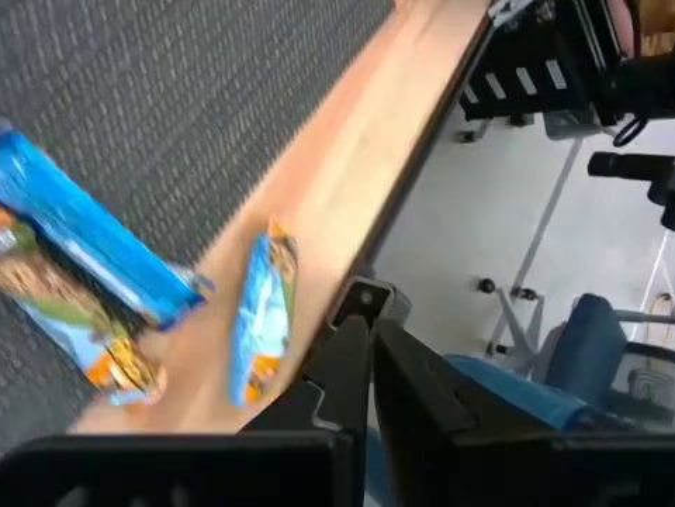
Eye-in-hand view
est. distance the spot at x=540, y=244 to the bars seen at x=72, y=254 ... 2258 mm
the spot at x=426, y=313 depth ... 1691 mm
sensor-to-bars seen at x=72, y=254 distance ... 214 mm
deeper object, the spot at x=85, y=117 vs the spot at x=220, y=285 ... The spot at x=220, y=285
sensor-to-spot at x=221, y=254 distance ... 278 mm
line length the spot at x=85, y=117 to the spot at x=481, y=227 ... 1779 mm
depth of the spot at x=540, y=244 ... 2189 mm
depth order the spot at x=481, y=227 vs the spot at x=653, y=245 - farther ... The spot at x=653, y=245
